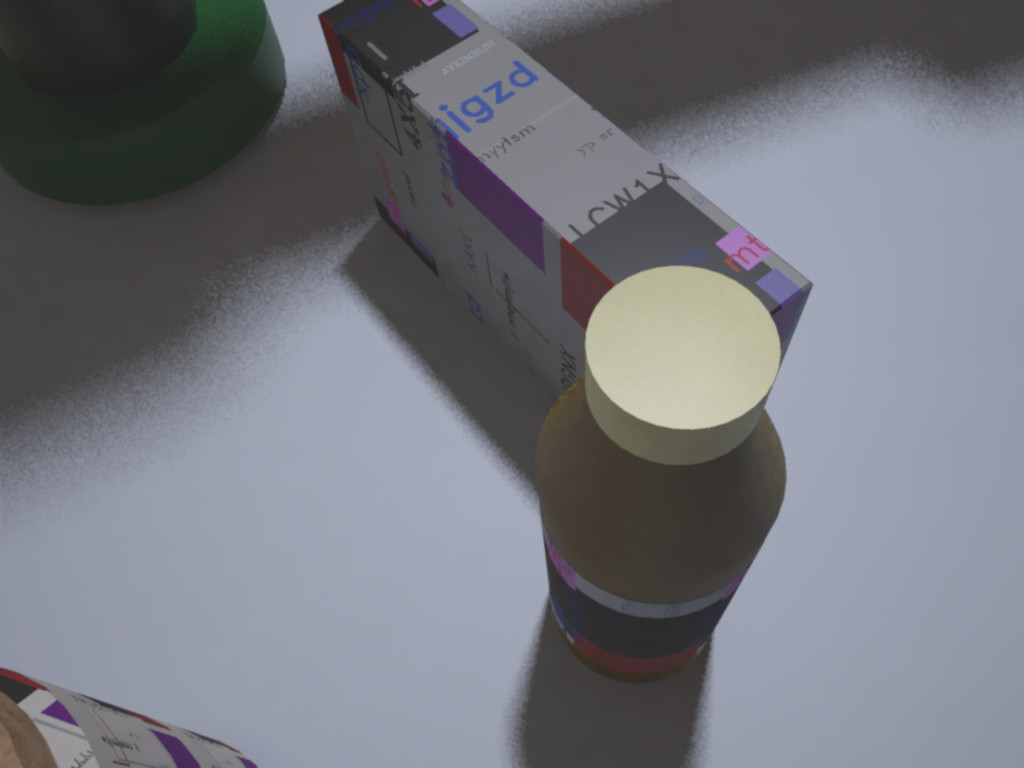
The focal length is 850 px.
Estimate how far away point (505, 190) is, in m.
0.22
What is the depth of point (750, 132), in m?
0.35
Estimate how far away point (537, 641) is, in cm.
25.6
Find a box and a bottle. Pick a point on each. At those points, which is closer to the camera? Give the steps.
Box: at (523, 183), depth ≈ 22.1 cm
Bottle: at (660, 471), depth ≈ 14.2 cm
Compare the depths: 14.2 < 22.1
Closer to the camera: bottle
